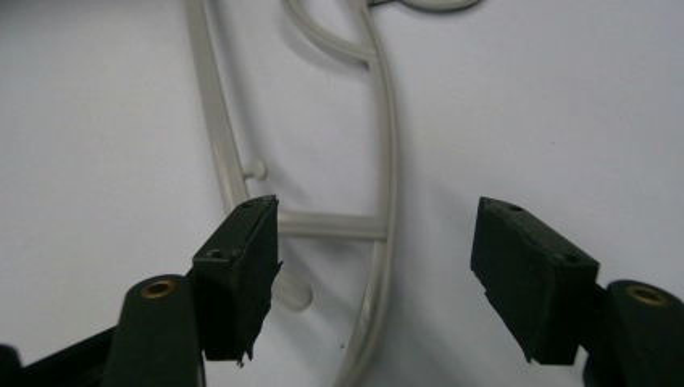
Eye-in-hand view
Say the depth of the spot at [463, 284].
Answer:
5.5 inches
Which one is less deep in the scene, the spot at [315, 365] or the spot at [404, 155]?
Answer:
The spot at [315, 365]
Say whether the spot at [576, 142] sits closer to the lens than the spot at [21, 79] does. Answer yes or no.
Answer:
Yes
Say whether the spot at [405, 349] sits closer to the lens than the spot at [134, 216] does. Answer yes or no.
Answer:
Yes
